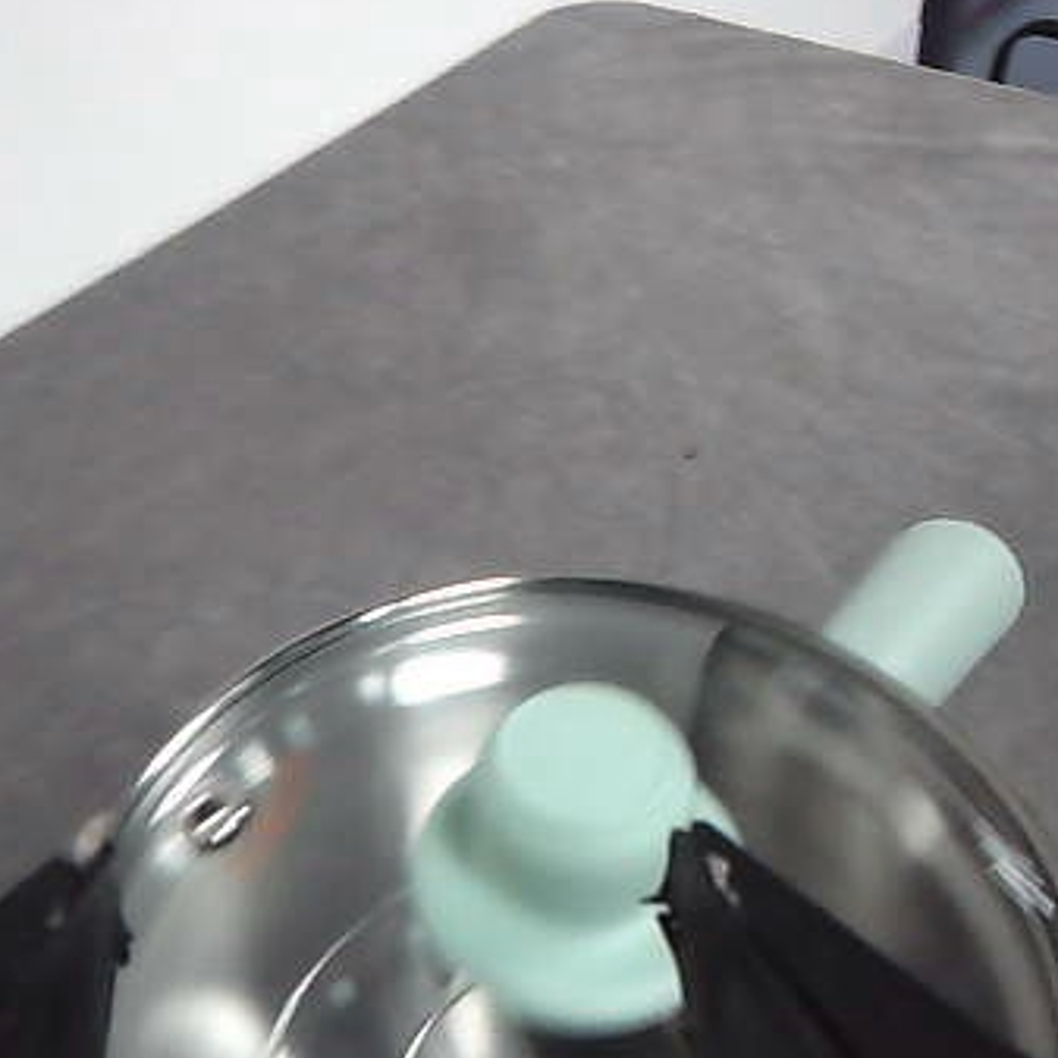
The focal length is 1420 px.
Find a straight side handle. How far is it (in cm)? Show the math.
Location: (927, 610)
Edge pixels: (877, 556), (989, 652)
Size in the image = √((989 - 877)² + (652 - 556)²) = 148 px
True size ≈ 3.2 cm
Depth = focal length × true size / size in the image = 1420 × 3.2 / 148 = 30.7 cm
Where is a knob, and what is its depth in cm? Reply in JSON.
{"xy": [576, 846], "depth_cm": 19.4}
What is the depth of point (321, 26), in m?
0.710
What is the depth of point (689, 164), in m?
0.710
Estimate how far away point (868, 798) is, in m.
0.269
